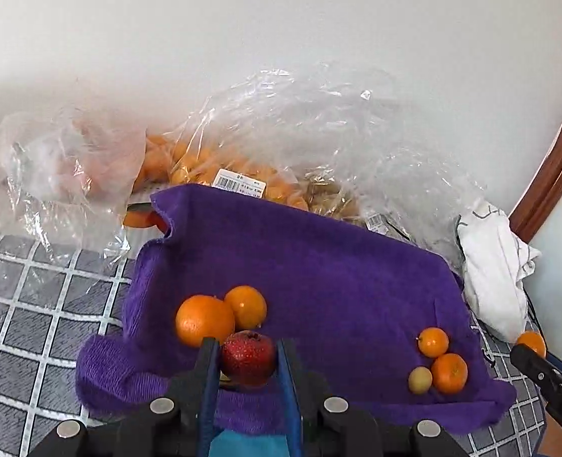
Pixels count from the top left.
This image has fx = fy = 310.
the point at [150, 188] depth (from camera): 33.9 cm.
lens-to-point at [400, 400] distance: 22.4 cm.
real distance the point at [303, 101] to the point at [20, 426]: 41.7 cm.
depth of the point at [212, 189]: 30.4 cm.
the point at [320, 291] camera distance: 29.3 cm.
